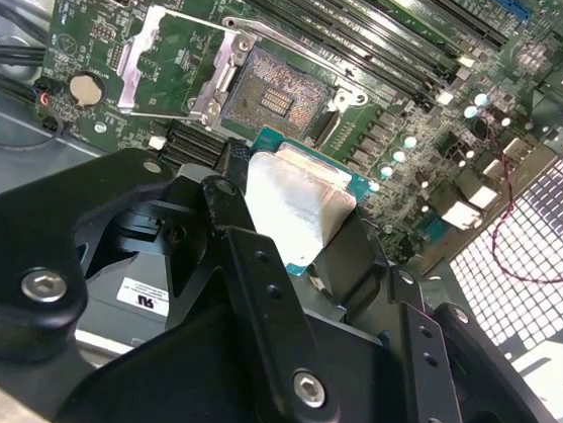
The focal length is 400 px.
**Give me the range from the camera to the spot at pixel <114, 334>.**
I'd say 17.9 cm.

**How far off is the spot at pixel <177, 41> from whoever took this picture?**
24.3 cm.

**How far is the spot at pixel <114, 334> to the spot at pixel <159, 187>?**
11.2 cm

**Could you estimate how far the spot at pixel <159, 187> is from the camera?**
9.8 cm from the camera.

**When you look at this photo, can you tell me which of the two, the spot at pixel <4, 179> or the spot at pixel <40, 203>, is positioned farther away from the camera that took it?**
That's the spot at pixel <4, 179>.

**What's the camera depth reading for the spot at pixel <536, 411>?**
The camera is 8.8 cm from the spot at pixel <536, 411>.

**What's the camera depth reading for the spot at pixel <371, 169>?**
The camera is 29.3 cm from the spot at pixel <371, 169>.

**what's the real distance the spot at pixel <4, 179> to the spot at pixel <177, 41>**
Best guess: 12.9 cm.

